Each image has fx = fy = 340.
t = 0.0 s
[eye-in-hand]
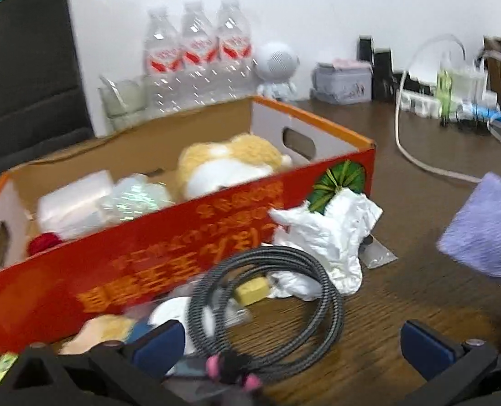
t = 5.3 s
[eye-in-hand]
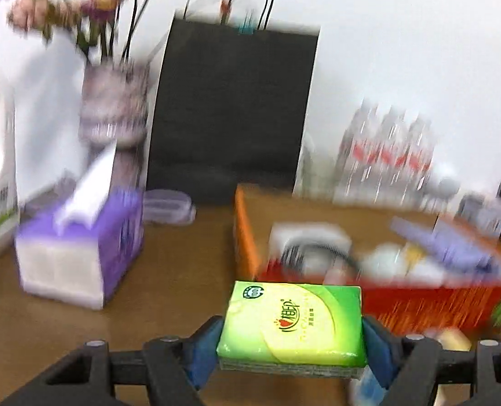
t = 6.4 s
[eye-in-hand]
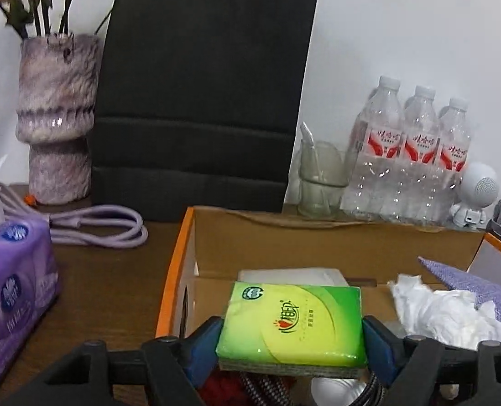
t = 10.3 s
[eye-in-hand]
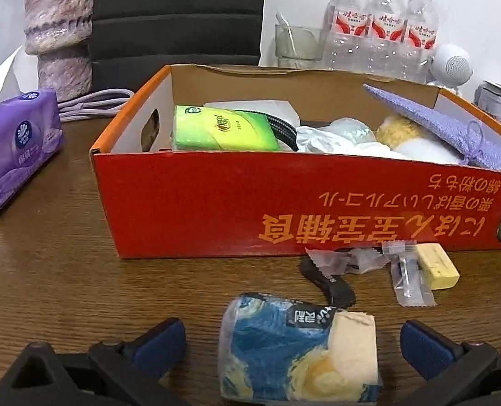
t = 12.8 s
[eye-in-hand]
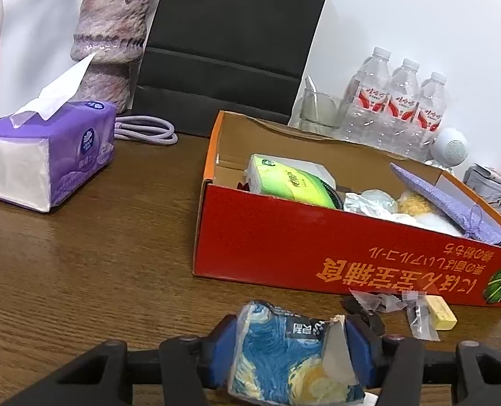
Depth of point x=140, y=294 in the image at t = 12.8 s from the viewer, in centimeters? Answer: 20.7 cm
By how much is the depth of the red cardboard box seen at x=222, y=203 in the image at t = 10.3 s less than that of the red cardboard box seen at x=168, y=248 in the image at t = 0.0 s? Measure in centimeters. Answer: 3.4 cm
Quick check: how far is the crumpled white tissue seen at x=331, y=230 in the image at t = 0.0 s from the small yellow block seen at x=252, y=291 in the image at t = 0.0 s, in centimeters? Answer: 6.6 cm
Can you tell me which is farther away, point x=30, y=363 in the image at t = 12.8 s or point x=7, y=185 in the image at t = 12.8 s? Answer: point x=7, y=185 in the image at t = 12.8 s
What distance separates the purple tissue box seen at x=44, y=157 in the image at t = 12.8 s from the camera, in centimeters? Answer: 23.5 cm
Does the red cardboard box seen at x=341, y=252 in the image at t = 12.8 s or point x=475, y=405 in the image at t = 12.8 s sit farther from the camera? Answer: the red cardboard box seen at x=341, y=252 in the image at t = 12.8 s
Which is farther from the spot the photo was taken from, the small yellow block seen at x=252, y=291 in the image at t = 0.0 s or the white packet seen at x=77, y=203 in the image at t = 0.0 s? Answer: the white packet
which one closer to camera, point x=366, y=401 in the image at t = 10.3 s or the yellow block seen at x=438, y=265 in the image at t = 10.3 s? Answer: point x=366, y=401 in the image at t = 10.3 s
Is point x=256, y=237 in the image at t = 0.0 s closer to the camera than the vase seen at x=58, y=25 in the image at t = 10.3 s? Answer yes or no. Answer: yes
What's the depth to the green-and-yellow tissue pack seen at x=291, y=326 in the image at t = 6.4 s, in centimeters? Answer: 13.4 cm
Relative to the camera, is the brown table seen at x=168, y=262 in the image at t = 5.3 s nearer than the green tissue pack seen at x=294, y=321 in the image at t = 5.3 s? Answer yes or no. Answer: no
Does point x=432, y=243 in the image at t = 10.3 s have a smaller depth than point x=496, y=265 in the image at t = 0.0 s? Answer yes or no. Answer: no
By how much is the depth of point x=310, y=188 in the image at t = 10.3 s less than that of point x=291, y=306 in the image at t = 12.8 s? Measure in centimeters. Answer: 5.2 cm
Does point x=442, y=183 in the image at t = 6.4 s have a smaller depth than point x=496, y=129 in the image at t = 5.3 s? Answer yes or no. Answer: yes
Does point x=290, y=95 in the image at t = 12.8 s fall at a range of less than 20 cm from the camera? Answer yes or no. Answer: no
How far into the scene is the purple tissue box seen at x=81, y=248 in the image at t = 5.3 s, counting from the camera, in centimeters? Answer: 27.0 cm
